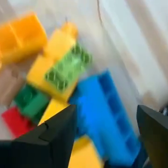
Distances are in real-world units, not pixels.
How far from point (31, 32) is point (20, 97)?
83mm

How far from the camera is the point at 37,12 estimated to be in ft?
0.806

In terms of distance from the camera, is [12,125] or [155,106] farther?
[155,106]

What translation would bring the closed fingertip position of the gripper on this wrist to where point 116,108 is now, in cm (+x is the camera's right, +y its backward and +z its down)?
(2.7, -9.7, 1.4)

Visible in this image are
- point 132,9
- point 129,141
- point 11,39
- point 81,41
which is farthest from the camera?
point 132,9

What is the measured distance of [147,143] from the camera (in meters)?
0.087

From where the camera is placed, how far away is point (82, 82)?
203 millimetres

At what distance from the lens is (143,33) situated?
284mm

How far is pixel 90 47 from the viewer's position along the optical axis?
10.31 inches

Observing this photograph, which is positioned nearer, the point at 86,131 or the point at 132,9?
the point at 86,131

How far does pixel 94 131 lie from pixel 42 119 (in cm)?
7.2

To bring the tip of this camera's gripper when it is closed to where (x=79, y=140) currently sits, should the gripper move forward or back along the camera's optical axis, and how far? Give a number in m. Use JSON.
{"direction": "forward", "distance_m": 0.089}

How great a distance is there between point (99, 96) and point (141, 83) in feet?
0.403

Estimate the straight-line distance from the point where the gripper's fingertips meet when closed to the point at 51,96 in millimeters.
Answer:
111

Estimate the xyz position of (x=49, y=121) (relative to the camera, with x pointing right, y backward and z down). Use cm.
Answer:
(-1.7, -7.7, 1.9)

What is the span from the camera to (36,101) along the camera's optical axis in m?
0.197

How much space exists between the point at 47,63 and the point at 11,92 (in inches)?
2.28

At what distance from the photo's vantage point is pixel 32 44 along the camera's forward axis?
0.628 feet

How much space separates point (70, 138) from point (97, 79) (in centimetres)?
12.4

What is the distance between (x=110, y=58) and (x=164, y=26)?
136 mm

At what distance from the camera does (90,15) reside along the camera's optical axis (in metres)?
0.264

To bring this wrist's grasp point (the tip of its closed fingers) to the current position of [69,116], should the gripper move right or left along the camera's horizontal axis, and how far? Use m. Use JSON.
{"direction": "left", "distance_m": 0.025}

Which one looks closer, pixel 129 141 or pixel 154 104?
pixel 129 141

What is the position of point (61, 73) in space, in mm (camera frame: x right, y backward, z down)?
(-28, -193, -13)

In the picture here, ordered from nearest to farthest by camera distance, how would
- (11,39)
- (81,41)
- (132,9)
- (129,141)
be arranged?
(11,39)
(129,141)
(81,41)
(132,9)

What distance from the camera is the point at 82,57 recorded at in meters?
0.201

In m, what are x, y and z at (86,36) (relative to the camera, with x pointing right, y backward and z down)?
(0.004, -0.261, -0.082)
